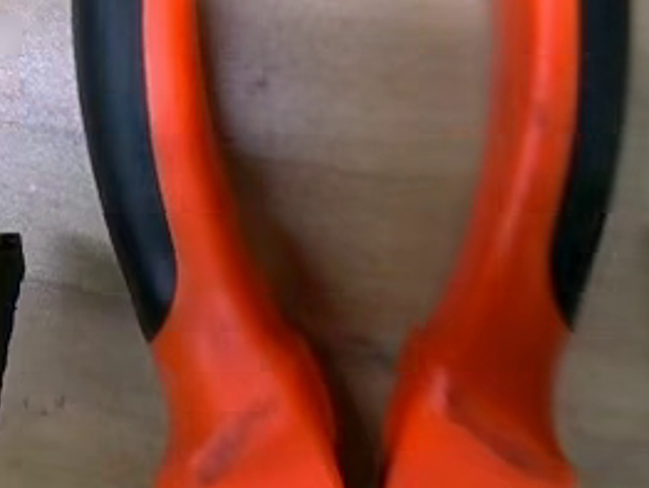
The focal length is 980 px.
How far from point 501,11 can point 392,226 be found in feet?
0.090

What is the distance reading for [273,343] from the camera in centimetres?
10.0

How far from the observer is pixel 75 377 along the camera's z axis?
4.54 inches

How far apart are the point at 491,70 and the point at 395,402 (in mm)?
40

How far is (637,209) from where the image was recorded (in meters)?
0.117

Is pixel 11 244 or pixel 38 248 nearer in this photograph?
pixel 11 244

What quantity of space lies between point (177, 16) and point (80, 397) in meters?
0.047

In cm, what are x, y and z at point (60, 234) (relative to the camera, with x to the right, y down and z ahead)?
(-3.1, -0.1, 11.5)

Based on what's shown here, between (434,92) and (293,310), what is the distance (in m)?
0.030

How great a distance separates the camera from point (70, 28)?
0.373 feet

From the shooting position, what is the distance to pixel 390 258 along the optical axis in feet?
0.380

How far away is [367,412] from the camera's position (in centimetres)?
11.7

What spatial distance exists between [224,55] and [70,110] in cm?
1.9

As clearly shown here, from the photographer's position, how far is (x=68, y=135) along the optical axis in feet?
0.375

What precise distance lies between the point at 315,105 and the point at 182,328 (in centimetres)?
3.2

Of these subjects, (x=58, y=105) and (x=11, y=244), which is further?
(x=58, y=105)

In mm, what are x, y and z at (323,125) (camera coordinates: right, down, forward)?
(0, -14, 115)

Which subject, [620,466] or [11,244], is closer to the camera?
[11,244]

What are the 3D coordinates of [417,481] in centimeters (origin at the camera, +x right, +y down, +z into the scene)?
(0.9, 2.3, 9.9)

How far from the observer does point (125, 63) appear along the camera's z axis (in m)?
0.100

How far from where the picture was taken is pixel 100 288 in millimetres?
115
